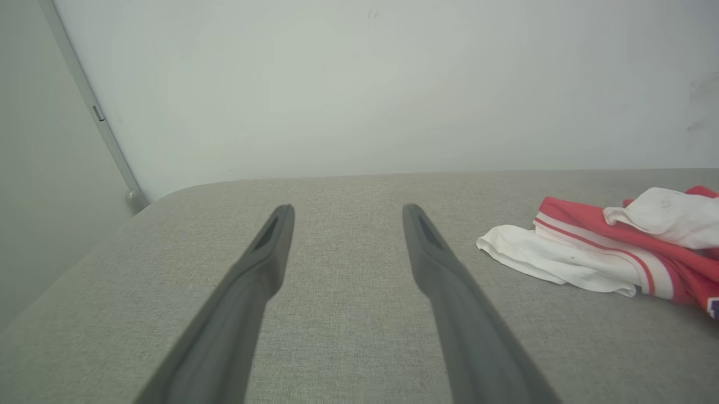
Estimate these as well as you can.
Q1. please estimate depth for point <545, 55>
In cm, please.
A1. 54.8

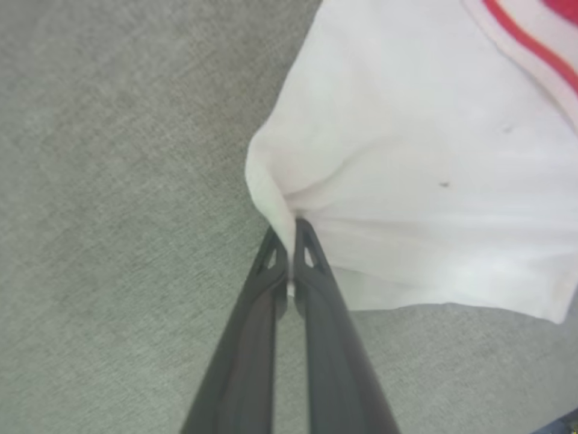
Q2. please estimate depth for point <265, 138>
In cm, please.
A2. 10.1

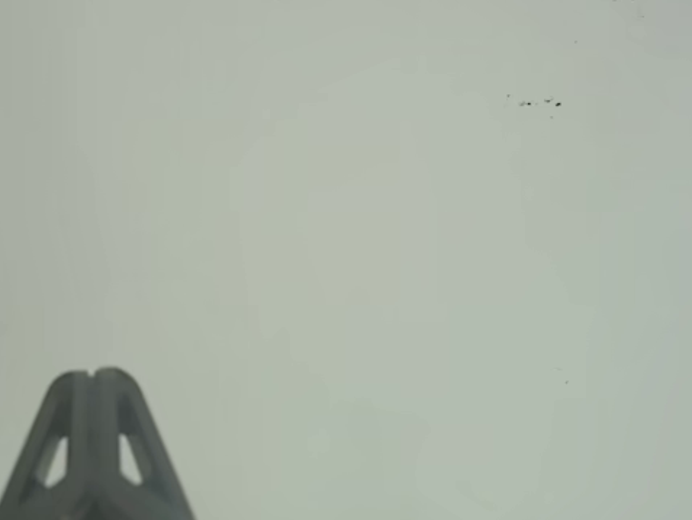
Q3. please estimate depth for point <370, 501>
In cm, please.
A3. 82.4

